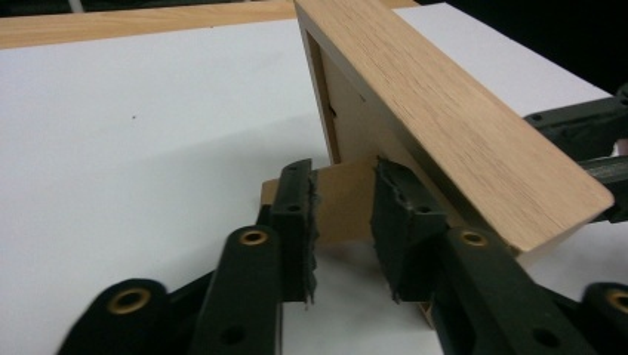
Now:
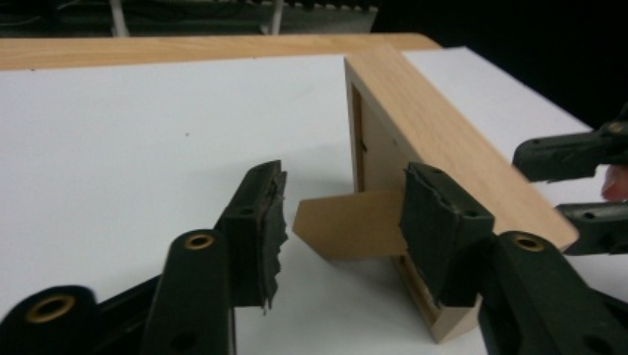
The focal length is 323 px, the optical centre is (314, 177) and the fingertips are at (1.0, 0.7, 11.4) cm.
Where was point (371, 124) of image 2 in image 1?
[335, 81]
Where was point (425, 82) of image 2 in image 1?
[395, 16]
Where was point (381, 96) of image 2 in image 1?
[341, 41]
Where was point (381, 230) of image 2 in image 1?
[358, 208]
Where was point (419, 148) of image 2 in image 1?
[391, 100]
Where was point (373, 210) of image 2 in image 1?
[350, 185]
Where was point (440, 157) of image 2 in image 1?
[419, 108]
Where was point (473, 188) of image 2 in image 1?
[465, 145]
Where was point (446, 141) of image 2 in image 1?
[425, 86]
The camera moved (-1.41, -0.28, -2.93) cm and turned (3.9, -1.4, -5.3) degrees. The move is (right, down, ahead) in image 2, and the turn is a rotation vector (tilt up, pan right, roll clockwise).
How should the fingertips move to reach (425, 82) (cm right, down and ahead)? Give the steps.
In image 1: (395, 16)
Lens distortion: small
Without the rotation = (395, 16) rotated by (-3.9, 1.4, 5.3) degrees = (414, 50)
Shift in y = 50 - 82 = -32 px
Pixels from centre = 50 - 177 = -127 px
Depth = (focal length · move down - pixels from centre · move ahead) / shift = (323 · (-0.28) - (-127) · (-2.93)) / (-32) = (-90.44 - 372.11) / (-32) = -462.55 / (-32) = 14.5 cm
Right of the camera = (x - centre x) · depth / focal length = (425 - 314) · 14.5 / 323 = 5.0 cm
Down from the camera = (y - centre y) · depth / focal length = (82 - 177) · 14.5 / 323 = -4.3 cm
From the fingertips = (right, down, depth) - fingertips = (5.0, -4.3, 14.5) - (1.0, 0.7, 11.4) = (4.0, -5.0, 3.1) cm
Would the fingertips close on that exact spot? no
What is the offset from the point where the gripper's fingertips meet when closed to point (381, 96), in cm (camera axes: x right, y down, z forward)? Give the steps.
In image 1: (341, 41)
Lens distortion: small
Without the rotation = (341, 41) rotated by (-3.9, 1.4, 5.3) degrees = (359, 69)
Shift in y = 69 - 96 = -27 px
Pixels from centre = 69 - 177 = -108 px
Depth = (focal length · move down - pixels from centre · move ahead) / shift = (323 · (-0.28) - (-108) · (-2.93)) / (-27) = (-90.44 - 316.44) / (-27) = -406.88 / (-27) = 15.1 cm
Right of the camera = (x - centre x) · depth / focal length = (381 - 314) · 15.1 / 323 = 3.1 cm
Down from the camera = (y - centre y) · depth / focal length = (96 - 177) · 15.1 / 323 = -3.8 cm
From the fingertips = (right, down, depth) - fingertips = (3.1, -3.8, 15.1) - (1.0, 0.7, 11.4) = (2.1, -4.5, 3.7) cm
Would the fingertips close on that exact spot? no
